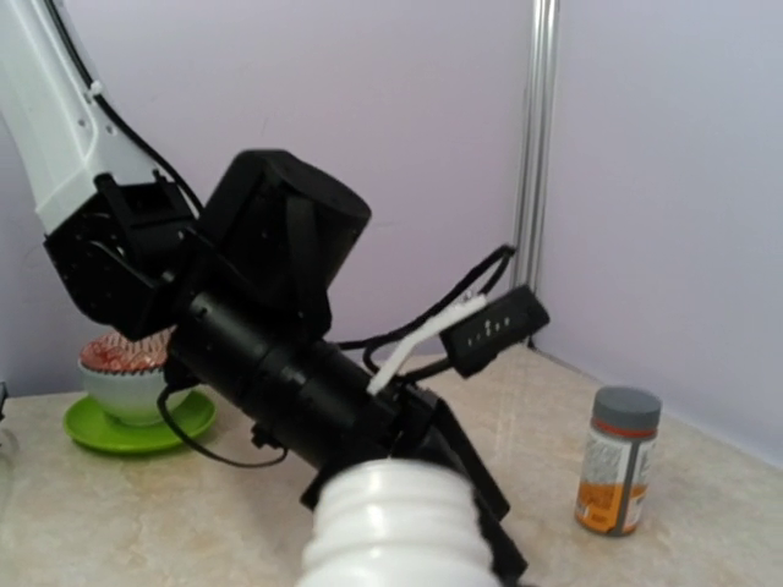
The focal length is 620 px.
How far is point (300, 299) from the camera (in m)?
0.29
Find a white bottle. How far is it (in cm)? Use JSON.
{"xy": [395, 520], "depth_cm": 8.3}
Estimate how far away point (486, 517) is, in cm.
25.8
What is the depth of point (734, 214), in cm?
63.8
